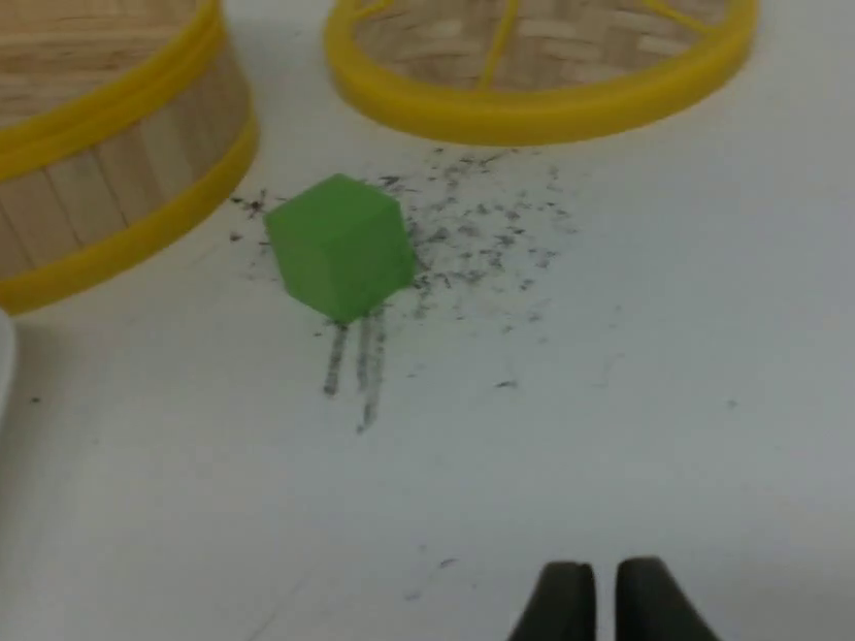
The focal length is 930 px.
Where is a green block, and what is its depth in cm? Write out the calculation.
Pixel: (338, 235)
Endpoints: (310, 188), (376, 307)
Apparent span = √((376 − 310)² + (307 − 188)²) = 136 px
Real span ≈ 4.7 cm
Depth = focal length × real span / apparent span = 930 × 4.7 / 136 = 32.1 cm
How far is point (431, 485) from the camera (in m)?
0.274
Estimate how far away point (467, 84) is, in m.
0.417
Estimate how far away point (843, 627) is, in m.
0.232
